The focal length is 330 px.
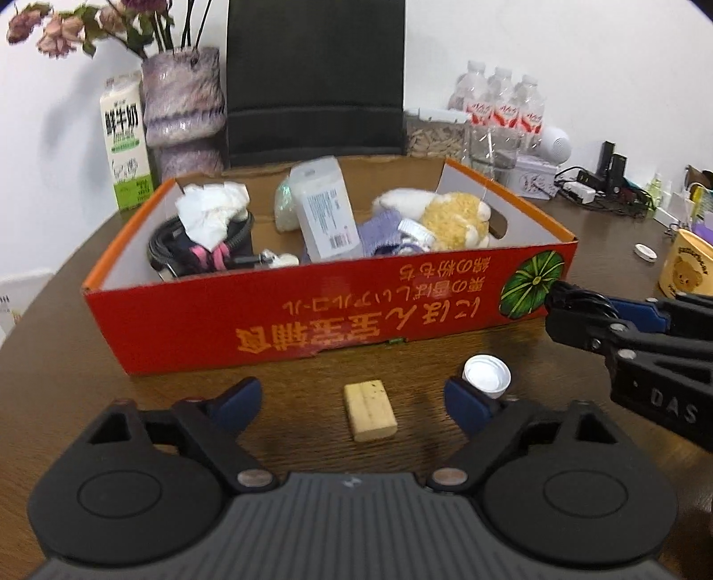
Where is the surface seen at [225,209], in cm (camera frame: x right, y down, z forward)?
(-9.3, -6.5, 22.3)

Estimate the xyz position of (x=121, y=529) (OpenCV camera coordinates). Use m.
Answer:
(-0.039, 0.039, 0.035)

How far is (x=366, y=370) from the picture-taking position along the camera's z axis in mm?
200

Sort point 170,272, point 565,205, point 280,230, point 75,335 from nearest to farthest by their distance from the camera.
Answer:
point 170,272, point 75,335, point 280,230, point 565,205

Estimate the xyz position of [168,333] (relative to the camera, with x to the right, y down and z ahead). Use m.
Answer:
(-0.105, 0.020, 0.168)

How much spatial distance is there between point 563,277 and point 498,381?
0.346 ft

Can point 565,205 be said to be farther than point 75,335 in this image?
Yes

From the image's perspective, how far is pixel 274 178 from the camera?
34.7cm

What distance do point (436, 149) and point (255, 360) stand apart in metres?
0.431

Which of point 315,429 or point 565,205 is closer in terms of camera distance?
point 315,429

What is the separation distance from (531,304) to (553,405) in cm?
8.2

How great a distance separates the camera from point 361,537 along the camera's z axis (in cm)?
4.3

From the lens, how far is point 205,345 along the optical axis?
0.589 ft

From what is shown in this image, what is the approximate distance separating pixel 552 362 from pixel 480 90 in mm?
498

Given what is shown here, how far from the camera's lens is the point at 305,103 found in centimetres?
41.0

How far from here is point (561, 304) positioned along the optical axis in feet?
0.519

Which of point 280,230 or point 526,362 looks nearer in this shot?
point 526,362

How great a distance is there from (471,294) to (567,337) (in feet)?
0.226

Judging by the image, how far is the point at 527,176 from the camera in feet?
1.586

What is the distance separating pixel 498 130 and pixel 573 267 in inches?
12.49

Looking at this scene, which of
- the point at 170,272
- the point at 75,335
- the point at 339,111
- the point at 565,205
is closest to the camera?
the point at 170,272

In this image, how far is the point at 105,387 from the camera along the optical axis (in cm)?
17.5

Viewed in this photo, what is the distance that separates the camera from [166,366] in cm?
18.4
